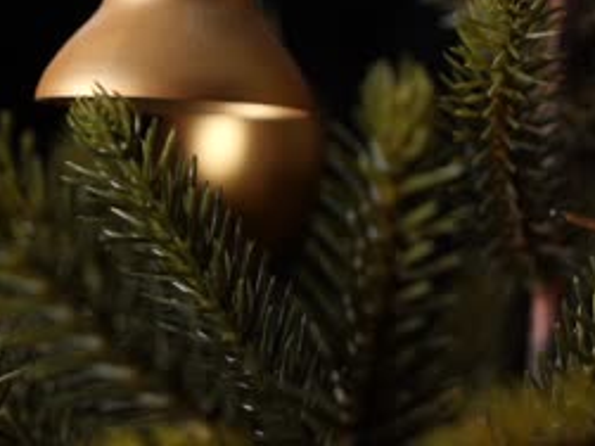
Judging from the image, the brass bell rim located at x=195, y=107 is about 0.06 metres long.
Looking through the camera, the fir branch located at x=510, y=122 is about 0.37 metres away.
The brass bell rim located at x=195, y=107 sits 0.40 metres from the camera.
